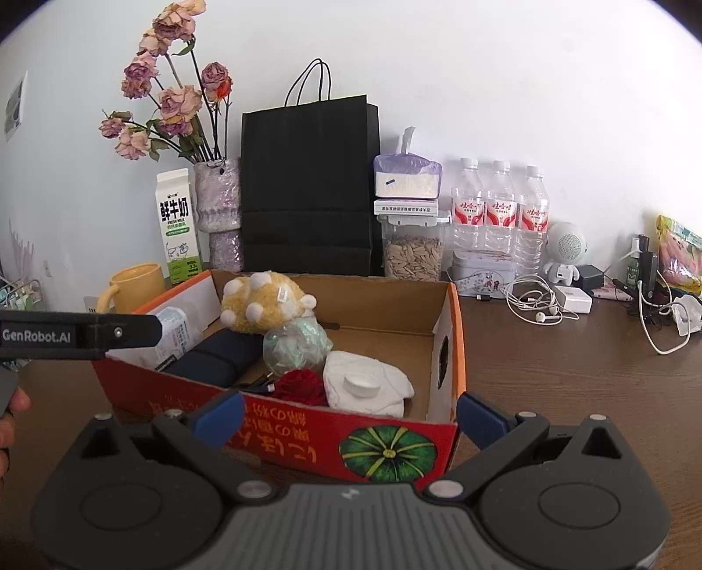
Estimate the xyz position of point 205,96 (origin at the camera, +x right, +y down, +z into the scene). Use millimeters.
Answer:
(-258, -389, 437)

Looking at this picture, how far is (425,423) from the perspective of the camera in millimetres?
164

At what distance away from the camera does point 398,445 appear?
0.176 meters

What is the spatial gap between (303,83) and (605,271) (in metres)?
0.728

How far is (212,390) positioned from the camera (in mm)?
194

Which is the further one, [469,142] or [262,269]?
[262,269]

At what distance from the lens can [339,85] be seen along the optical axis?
53.0 cm

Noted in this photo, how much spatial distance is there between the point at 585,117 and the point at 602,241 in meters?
0.259

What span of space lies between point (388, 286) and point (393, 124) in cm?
37.4

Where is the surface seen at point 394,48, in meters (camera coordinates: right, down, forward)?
(0.082, -0.522, 0.470)

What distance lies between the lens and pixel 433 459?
175mm

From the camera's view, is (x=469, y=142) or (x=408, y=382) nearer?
(x=408, y=382)

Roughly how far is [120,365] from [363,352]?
249mm

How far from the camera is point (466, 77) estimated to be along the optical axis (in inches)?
18.28

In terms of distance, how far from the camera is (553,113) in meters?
0.443

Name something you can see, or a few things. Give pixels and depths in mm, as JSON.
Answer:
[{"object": "brown table", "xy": [571, 373], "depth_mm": 303}, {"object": "round cap", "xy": [367, 388], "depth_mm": 243}, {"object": "box wall", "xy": [388, 452], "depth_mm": 180}]

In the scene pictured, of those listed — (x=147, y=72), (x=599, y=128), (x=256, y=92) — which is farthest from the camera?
(x=256, y=92)

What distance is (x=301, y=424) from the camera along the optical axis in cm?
18.6
